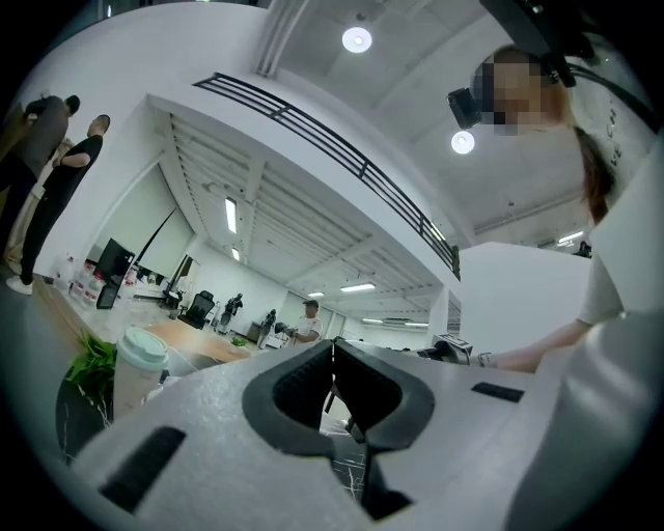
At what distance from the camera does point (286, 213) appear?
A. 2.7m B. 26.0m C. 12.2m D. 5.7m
A
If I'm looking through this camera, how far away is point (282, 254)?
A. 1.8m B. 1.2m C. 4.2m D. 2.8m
C
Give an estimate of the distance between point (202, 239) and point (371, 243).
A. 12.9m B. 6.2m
B
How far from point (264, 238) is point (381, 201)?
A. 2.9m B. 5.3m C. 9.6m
A
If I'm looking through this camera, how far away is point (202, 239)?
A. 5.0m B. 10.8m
A
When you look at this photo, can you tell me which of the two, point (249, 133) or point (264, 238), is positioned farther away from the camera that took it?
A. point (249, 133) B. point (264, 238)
B
